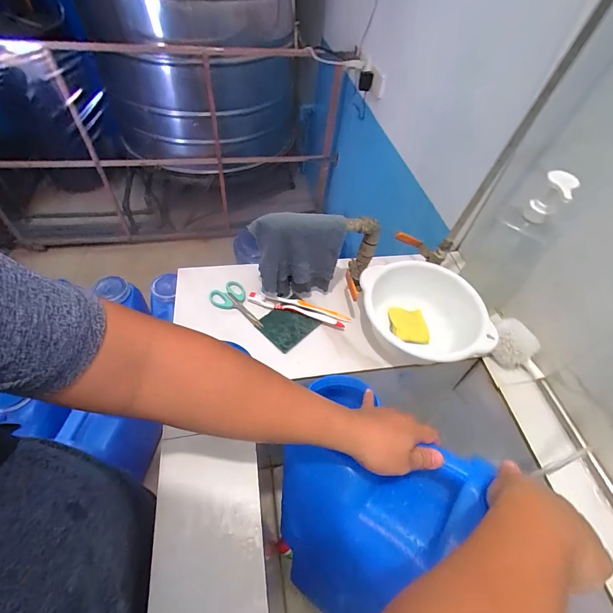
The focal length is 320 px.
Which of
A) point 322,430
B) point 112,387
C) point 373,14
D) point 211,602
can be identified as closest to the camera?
point 112,387

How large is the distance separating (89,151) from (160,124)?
34.4 cm

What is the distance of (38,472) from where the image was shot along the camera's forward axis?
11.60 inches

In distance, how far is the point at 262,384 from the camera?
12.68 inches

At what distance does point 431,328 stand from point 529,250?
0.200 m

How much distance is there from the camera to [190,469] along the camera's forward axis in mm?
438

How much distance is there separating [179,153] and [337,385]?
158.1cm

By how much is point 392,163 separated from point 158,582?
5.571ft

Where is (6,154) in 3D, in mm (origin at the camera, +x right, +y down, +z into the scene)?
(-1398, -708, 1516)

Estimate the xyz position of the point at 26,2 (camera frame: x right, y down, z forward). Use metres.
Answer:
(-1.483, -1.608, 1.718)

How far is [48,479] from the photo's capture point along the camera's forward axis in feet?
0.981

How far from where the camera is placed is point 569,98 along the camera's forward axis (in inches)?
18.07

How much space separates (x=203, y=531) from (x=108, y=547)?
12.7 centimetres

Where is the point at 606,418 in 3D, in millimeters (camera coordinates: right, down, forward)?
(427, 160, 463)

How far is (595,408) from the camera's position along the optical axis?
47.9 centimetres

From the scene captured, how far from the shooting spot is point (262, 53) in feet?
4.583

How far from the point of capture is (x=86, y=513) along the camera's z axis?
0.313m

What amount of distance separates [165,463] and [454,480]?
1.216ft

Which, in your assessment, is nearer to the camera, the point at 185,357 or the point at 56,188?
the point at 185,357

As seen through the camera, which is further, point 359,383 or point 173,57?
point 173,57

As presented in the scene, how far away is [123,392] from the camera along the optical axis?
0.277m

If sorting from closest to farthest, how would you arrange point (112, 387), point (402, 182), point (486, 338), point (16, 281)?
point (16, 281), point (112, 387), point (486, 338), point (402, 182)

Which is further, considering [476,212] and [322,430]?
[476,212]
